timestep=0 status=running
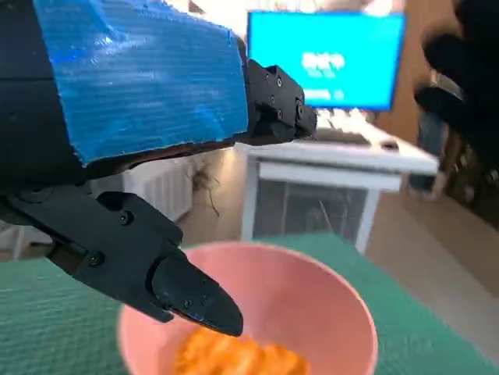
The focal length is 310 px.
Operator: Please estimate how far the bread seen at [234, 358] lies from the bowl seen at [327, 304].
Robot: 9.6 cm or so.
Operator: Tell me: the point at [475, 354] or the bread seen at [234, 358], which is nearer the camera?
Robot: the bread seen at [234, 358]
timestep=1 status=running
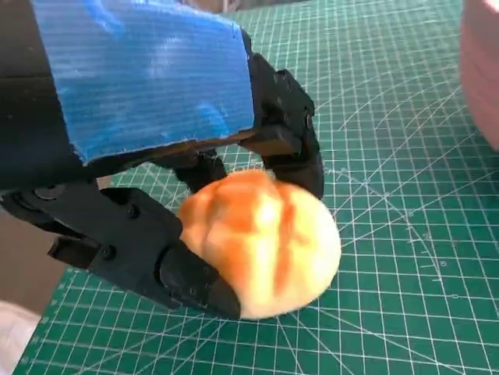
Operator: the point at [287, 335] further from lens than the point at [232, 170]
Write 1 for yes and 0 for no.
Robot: 0
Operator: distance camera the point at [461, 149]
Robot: It's 19.1 cm away.
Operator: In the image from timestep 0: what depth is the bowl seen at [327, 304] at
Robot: It's roughly 27.7 cm from the lens.
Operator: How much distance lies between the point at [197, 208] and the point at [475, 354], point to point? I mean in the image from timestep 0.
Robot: I'd say 180.7 cm.
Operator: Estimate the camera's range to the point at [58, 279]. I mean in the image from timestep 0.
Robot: Looks like 40.0 cm.
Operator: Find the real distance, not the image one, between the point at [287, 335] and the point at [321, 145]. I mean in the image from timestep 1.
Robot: Straight line: 12.7 cm.
